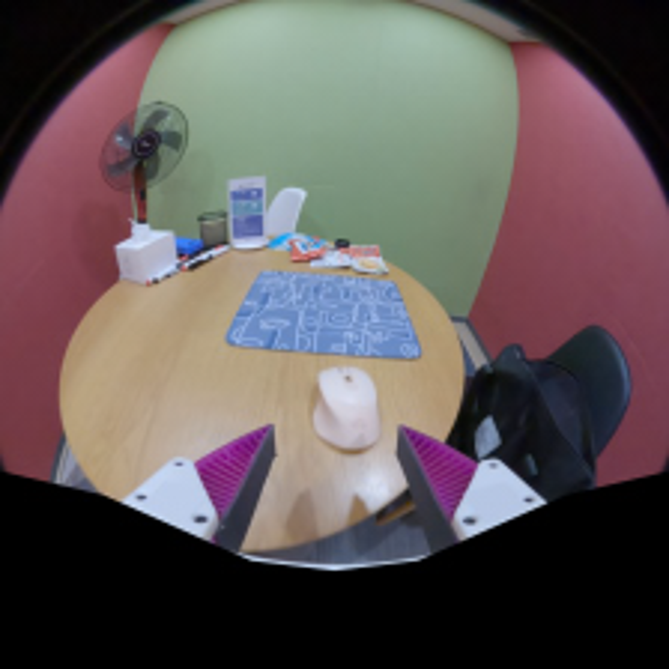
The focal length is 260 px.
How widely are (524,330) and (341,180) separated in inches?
51.40

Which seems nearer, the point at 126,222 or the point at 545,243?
the point at 545,243

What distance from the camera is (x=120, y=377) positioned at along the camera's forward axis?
0.279 metres

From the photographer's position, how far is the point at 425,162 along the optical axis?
115.1 cm

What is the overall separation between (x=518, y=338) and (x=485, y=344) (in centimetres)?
33.0

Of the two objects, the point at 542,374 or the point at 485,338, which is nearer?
the point at 542,374

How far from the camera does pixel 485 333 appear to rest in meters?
1.583

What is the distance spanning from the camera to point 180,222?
128.7 centimetres

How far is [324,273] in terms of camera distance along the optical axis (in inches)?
22.66

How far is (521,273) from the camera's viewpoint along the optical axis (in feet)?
3.944

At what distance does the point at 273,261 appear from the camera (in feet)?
2.007

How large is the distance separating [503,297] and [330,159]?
1300 mm

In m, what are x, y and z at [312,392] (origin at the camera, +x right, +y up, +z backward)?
(-0.028, -0.073, -0.316)

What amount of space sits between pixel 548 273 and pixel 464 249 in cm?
61.5

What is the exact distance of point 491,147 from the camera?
40.53 inches

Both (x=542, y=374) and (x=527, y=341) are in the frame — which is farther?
(x=527, y=341)

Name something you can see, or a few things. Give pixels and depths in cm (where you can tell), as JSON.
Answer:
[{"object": "white tissue box", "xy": [144, 255], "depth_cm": 45.1}, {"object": "round wooden table", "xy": [150, 374], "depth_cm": 29.7}, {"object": "blue patterned mouse mat", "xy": [321, 306], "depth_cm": 46.4}, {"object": "small fan", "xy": [144, 153]}, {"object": "pale pink mouse", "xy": [347, 407], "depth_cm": 25.5}, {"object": "blue-and-white box", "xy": [246, 216], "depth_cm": 61.1}]

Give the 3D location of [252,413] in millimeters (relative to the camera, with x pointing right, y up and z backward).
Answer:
(-95, -92, -281)
